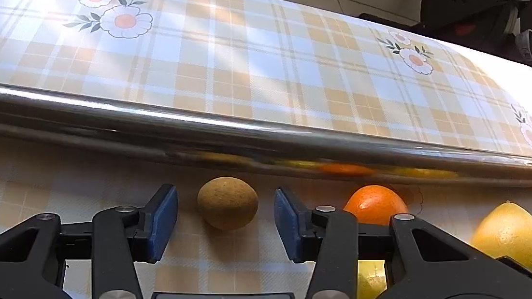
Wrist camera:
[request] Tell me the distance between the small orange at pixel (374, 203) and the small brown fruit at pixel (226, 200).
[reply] 7.3 cm
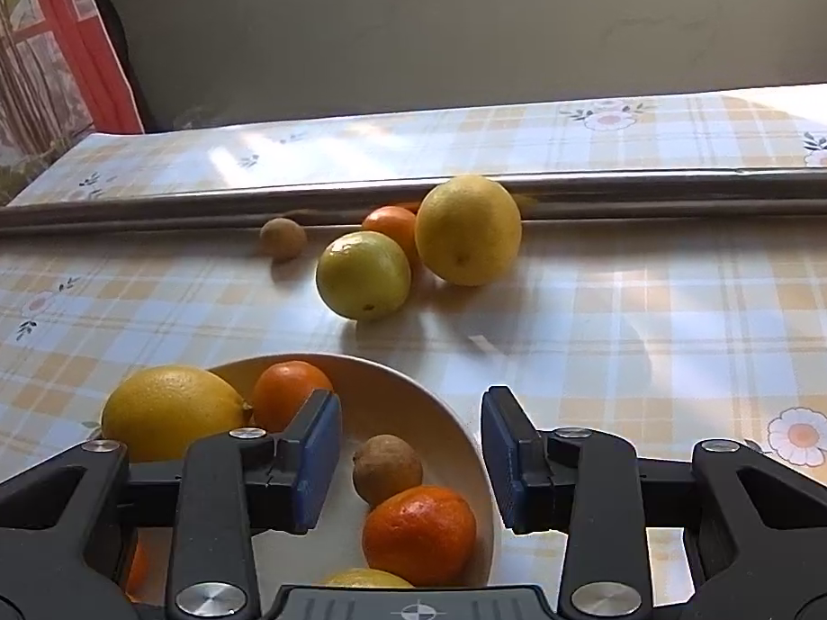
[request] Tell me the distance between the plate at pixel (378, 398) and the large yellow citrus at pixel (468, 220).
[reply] 10.3 cm
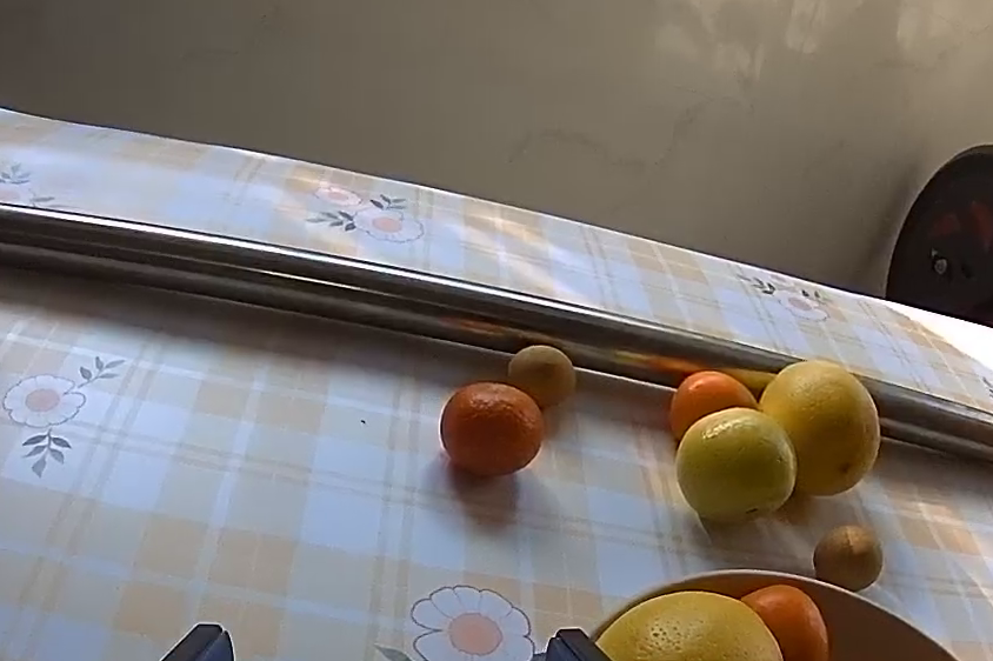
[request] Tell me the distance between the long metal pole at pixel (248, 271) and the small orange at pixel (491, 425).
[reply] 13.3 cm
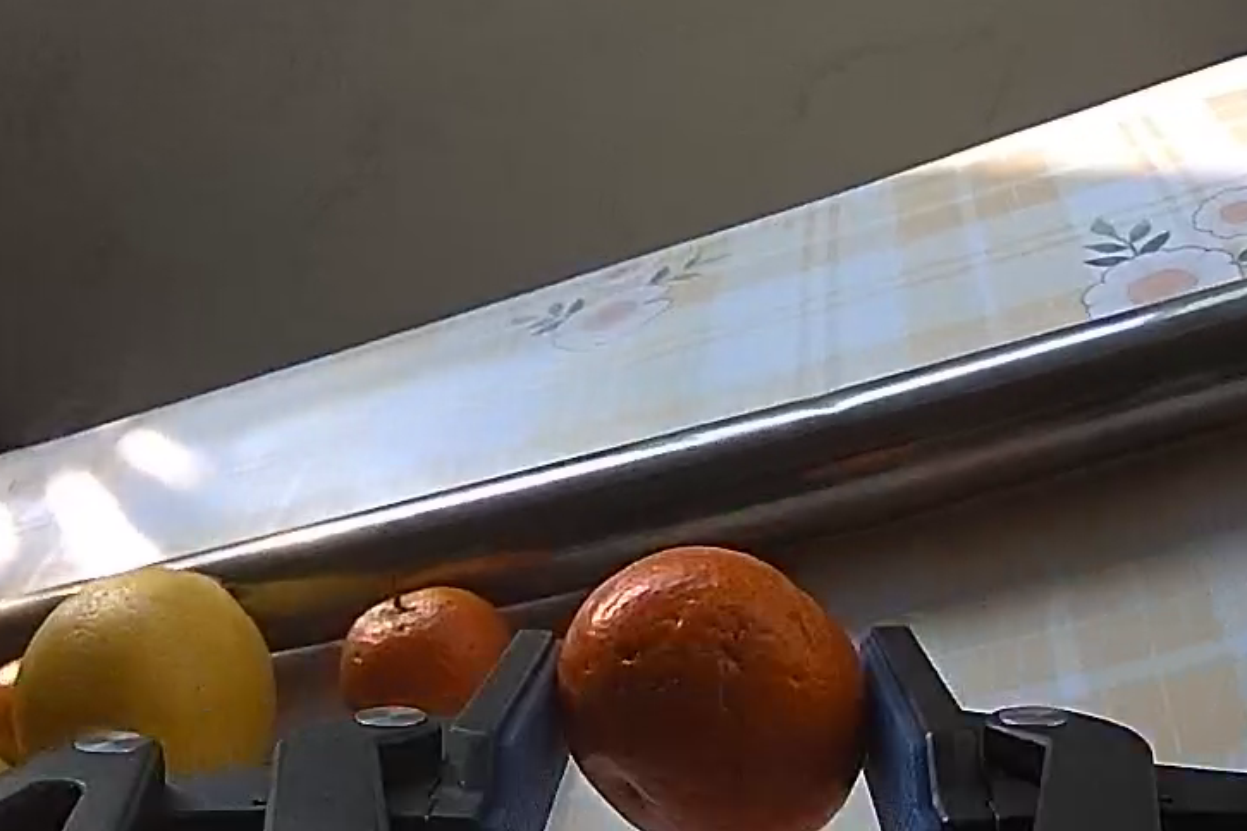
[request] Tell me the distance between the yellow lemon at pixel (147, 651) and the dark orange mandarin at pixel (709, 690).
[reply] 15.8 cm
